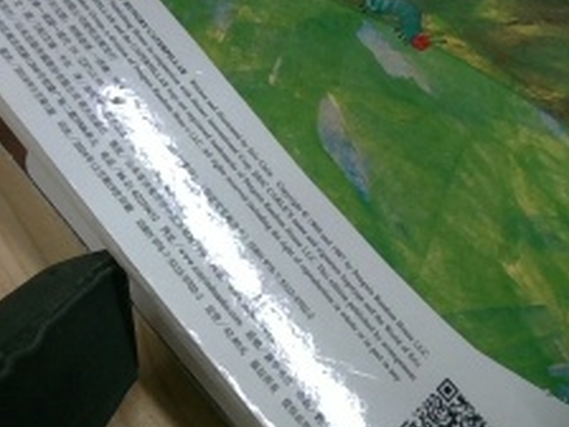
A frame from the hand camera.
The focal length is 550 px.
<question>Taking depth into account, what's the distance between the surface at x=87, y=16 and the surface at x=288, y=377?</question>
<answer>64 millimetres</answer>
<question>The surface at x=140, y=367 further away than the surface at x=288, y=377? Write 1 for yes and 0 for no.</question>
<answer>1</answer>
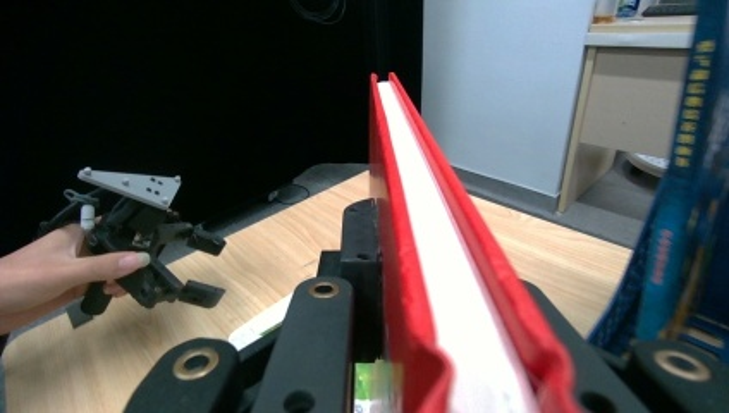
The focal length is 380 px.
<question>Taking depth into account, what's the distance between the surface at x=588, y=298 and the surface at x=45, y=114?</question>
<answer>1348 millimetres</answer>
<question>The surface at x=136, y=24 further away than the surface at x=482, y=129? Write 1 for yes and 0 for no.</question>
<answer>0</answer>
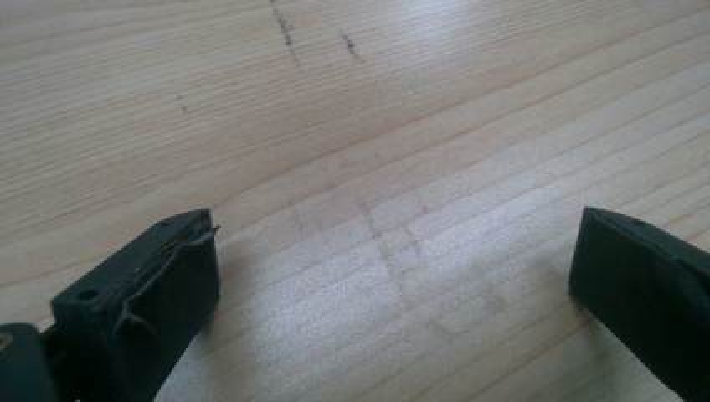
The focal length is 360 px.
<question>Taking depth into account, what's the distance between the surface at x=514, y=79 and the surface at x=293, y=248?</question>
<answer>97 millimetres</answer>
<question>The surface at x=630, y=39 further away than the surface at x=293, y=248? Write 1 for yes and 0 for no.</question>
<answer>1</answer>
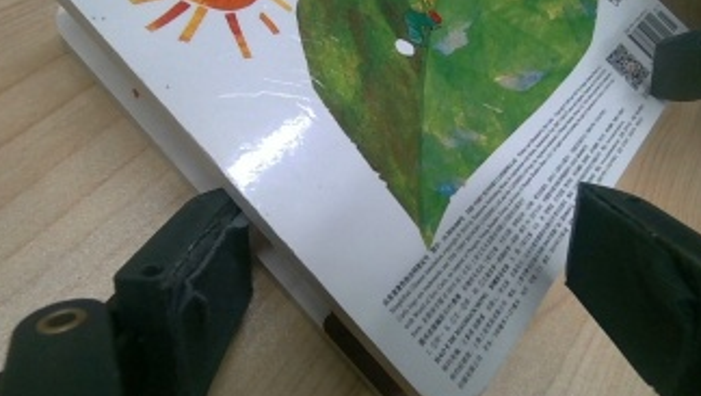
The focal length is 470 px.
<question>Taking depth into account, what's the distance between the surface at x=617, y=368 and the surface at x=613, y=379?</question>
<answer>4 millimetres</answer>
